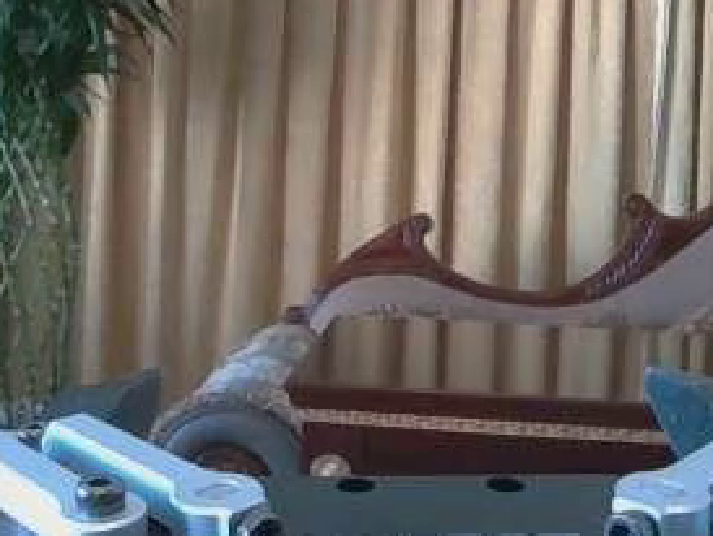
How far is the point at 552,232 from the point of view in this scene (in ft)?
10.533

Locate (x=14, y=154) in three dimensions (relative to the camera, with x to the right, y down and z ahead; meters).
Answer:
(-0.865, -0.289, 2.574)

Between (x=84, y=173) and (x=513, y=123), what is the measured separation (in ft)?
4.492

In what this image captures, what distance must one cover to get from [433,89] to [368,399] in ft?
7.194

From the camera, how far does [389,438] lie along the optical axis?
1114mm

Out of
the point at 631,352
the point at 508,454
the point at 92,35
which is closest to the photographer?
the point at 508,454

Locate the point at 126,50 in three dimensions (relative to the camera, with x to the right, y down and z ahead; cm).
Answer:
(-72.9, -69.0, 319.4)

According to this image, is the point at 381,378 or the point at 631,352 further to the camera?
the point at 631,352

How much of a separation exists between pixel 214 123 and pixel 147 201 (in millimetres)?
331

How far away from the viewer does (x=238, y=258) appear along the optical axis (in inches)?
130.18

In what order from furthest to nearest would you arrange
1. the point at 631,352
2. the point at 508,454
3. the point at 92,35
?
the point at 92,35, the point at 631,352, the point at 508,454

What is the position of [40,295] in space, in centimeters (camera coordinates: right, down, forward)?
(-81.9, 6.7, 268.0)

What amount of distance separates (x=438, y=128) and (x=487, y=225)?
337 mm

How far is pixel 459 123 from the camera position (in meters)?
3.184

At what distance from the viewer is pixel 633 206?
2656mm

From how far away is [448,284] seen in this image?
267.0cm

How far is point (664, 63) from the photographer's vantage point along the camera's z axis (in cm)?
311.2

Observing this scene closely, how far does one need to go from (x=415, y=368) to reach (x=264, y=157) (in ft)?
6.964

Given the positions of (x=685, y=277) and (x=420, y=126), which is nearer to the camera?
(x=685, y=277)

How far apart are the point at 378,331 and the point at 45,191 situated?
4.767 ft

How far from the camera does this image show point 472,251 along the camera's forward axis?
3212 millimetres

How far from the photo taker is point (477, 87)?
315.9 centimetres

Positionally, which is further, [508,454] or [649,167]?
[649,167]
